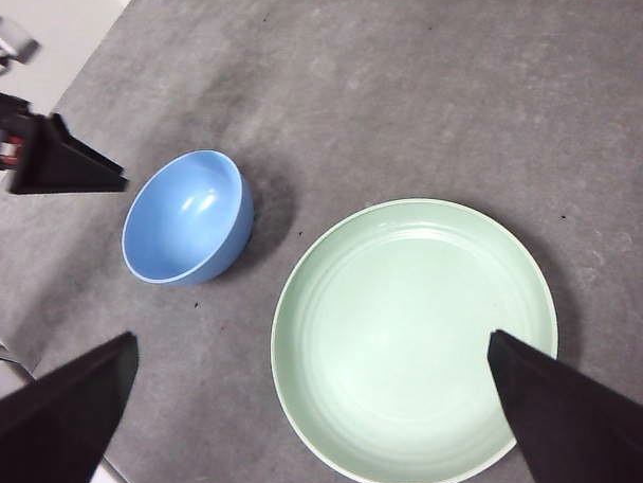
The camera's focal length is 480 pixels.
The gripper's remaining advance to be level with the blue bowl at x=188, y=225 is 35.6 centimeters.
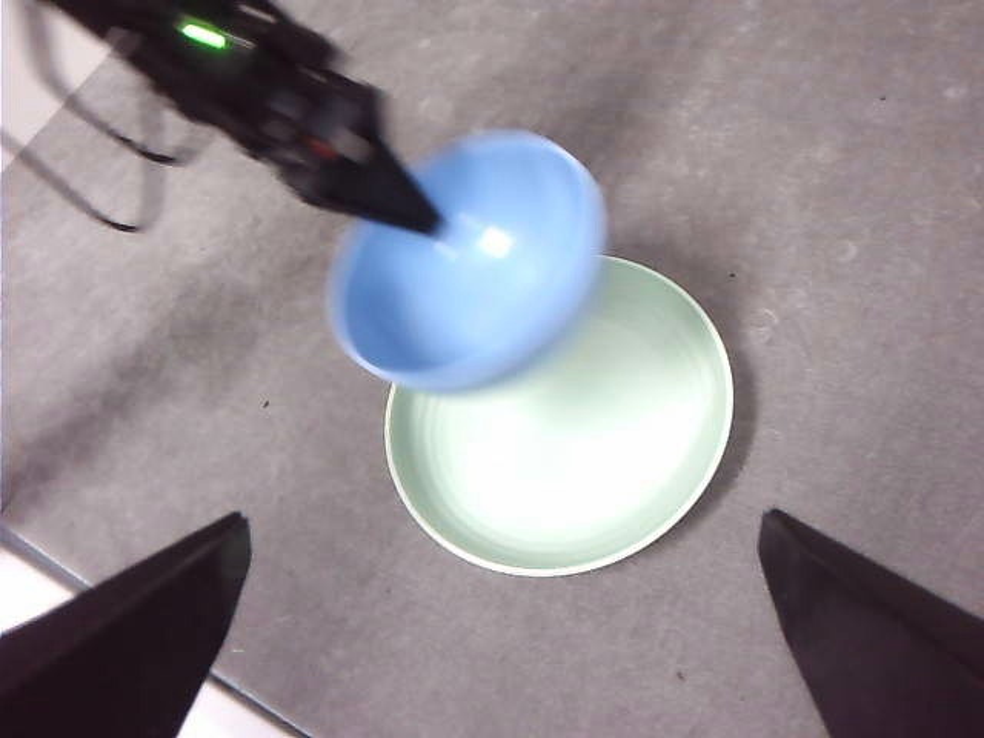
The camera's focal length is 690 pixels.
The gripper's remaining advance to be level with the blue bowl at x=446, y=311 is 24.8 centimeters.
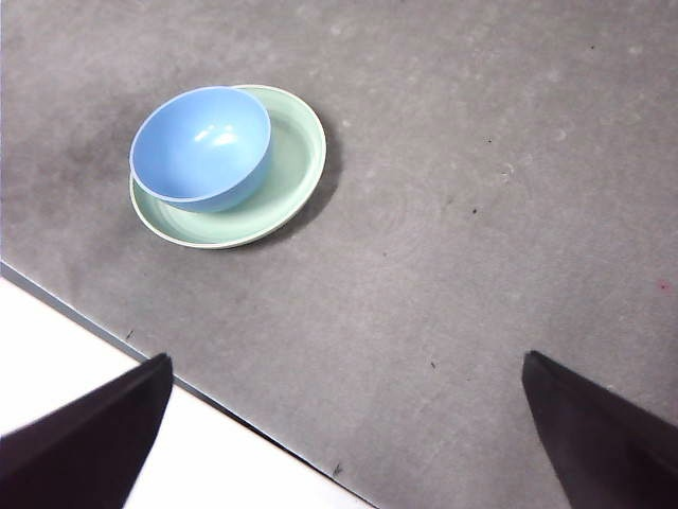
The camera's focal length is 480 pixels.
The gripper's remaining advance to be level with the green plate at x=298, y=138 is 40.0 centimeters.
